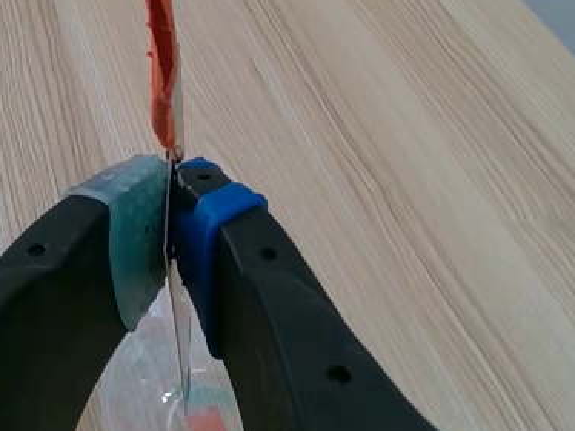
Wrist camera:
How much distance separates the camera from point x=358, y=76, in inches? Leave out the unit. 20.0
Along the viewing direction, how far away is point x=97, y=237, in inches? Leave out the unit. 3.7
Camera distance of point x=372, y=265, in inches? Leave out the unit. 16.9
Point x=322, y=26 and point x=474, y=394: which is further from the camera? point x=322, y=26
how far away is point x=246, y=219 from the camera in this shot
(Unit: inches) Leave out the unit. 4.0
Please tell me the depth of point x=555, y=50 as seen from the camera. (Unit: inches) Leave out the unit. 21.1
Estimate the real-world distance between point x=372, y=265 and point x=322, y=26. (Unit: inches) Leave out the unit. 9.0
Estimate the true distance between point x=474, y=394 and point x=246, y=219. (Unit: inches) Leave out the unit. 13.1
